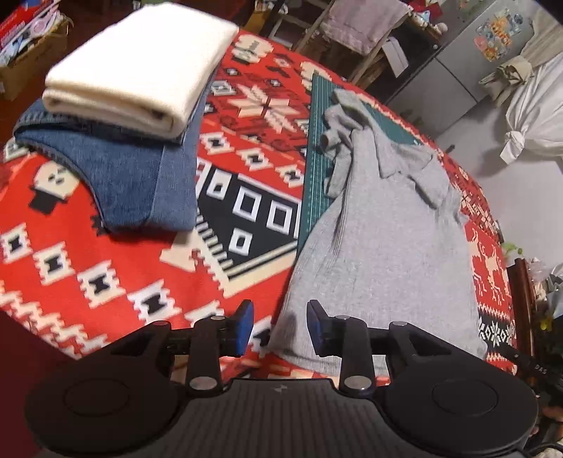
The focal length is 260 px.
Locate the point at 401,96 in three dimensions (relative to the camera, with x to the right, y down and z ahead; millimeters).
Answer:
(825, -1021, 1464)

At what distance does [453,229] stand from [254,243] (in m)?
0.385

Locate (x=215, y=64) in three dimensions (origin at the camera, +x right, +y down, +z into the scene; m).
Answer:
(-0.071, -0.193, 0.226)

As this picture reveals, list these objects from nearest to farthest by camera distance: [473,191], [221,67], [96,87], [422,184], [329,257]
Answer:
1. [96,87]
2. [329,257]
3. [221,67]
4. [422,184]
5. [473,191]

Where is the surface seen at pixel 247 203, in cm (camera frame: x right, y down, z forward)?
(-3.2, -3.7, 23.7)

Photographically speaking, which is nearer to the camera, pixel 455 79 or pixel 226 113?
pixel 226 113

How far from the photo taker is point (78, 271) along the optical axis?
0.146 metres

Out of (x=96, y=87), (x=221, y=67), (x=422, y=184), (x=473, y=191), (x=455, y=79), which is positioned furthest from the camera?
(x=455, y=79)

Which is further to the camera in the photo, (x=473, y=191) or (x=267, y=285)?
(x=473, y=191)

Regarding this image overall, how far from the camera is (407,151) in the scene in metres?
0.407

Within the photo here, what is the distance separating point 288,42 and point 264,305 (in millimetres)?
2046

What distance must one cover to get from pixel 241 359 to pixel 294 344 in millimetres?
44

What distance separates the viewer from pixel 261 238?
0.230 metres

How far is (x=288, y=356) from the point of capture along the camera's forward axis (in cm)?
19.5

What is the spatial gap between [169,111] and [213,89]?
0.503 feet

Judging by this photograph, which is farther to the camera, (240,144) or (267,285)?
(240,144)

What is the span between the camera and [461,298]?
1.111 feet

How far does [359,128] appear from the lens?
35.3 centimetres

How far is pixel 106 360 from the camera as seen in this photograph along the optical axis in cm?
5.9

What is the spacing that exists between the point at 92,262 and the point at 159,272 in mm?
54

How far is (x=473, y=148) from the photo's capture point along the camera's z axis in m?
1.425

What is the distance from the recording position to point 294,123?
322 millimetres

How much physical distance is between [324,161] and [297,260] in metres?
0.144
